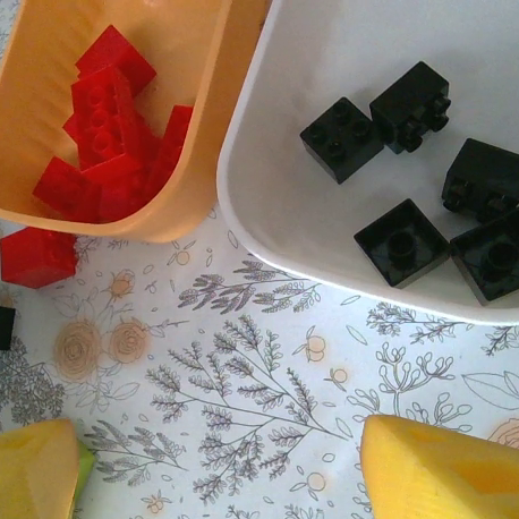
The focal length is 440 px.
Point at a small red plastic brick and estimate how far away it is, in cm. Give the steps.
Position in the image: (37, 257)
Edge pixels: (1, 258), (76, 258)
Size in the image = 76 - 1 = 75 px
True size ~ 5.0 cm
Depth = focal length * true size / size in the image = 440 * 5.0 / 75 = 29.3 cm
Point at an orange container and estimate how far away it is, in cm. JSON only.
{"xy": [200, 42], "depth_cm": 31.0}
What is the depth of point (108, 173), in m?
0.257
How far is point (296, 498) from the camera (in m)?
0.226
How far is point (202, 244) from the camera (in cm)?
28.0
